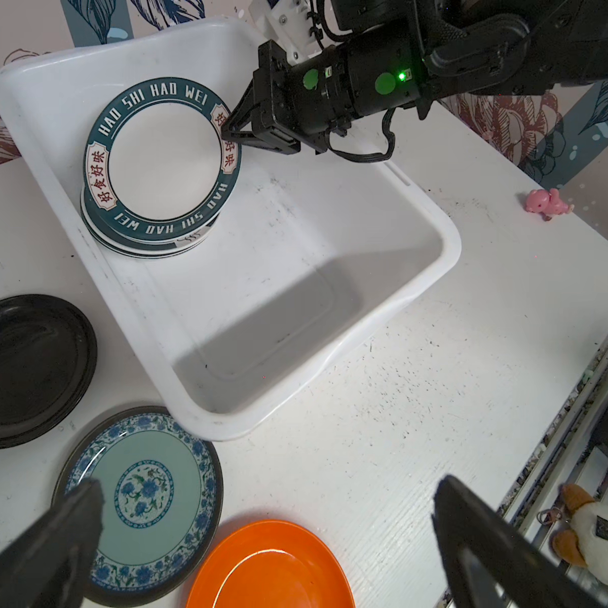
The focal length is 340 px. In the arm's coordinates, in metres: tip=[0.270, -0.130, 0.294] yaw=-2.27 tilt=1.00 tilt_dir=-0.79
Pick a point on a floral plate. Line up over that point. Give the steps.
Floral plate: pixel (146, 494)
Where the gripper would land: (226, 506)
Gap right in the image ≈ -0.077 m
Gap up in the image ≈ 0.010 m
Image right, in the arm's axes = (cos(yaw), sin(yaw)) = (cos(-2.27), sin(-2.27)) = (-0.644, -0.765)
Image up, in the arm's axes = (-sin(yaw), cos(yaw)) = (0.765, -0.644)
Move = gap right × image right + gap up × image up = -0.077 × (-0.644, -0.765) + 0.010 × (0.765, -0.644) = (0.057, 0.052) m
Target = tip + move = (0.270, -0.130) + (0.057, 0.052) = (0.327, -0.078) m
Distance to move = √(0.057² + 0.052²) = 0.077 m
Lined up before moving (within 0.02 m)? 0.077 ≥ 0.02, so no
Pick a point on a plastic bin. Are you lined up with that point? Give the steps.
Plastic bin: pixel (309, 294)
Where the gripper would land: (226, 506)
Gap right in the image ≈ 0.098 m
Gap up in the image ≈ 0.226 m
Image right, in the arm's axes = (cos(yaw), sin(yaw)) = (cos(-2.27), sin(-2.27)) = (-0.644, -0.765)
Image up, in the arm's axes = (-sin(yaw), cos(yaw)) = (0.765, -0.644)
Move = gap right × image right + gap up × image up = 0.098 × (-0.644, -0.765) + 0.226 × (0.765, -0.644) = (0.110, -0.221) m
Target = tip + move = (0.270, -0.130) + (0.110, -0.221) = (0.380, -0.351) m
Distance to move = √(0.110² + (-0.221)²) = 0.247 m
Lined up (within 0.02 m)? 0.247 ≥ 0.02, so no
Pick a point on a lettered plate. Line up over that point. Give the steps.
Lettered plate: pixel (162, 157)
Where the gripper would land: (226, 506)
Gap right in the image ≈ -0.094 m
Gap up in the image ≈ 0.329 m
Image right, in the arm's axes = (cos(yaw), sin(yaw)) = (cos(-2.27), sin(-2.27)) = (-0.644, -0.765)
Image up, in the arm's axes = (-sin(yaw), cos(yaw)) = (0.765, -0.644)
Move = gap right × image right + gap up × image up = -0.094 × (-0.644, -0.765) + 0.329 × (0.765, -0.644) = (0.312, -0.140) m
Target = tip + move = (0.270, -0.130) + (0.312, -0.140) = (0.582, -0.270) m
Distance to move = √(0.312² + (-0.140)²) = 0.342 m
Lined up before moving (within 0.02 m)? 0.342 ≥ 0.02, so no
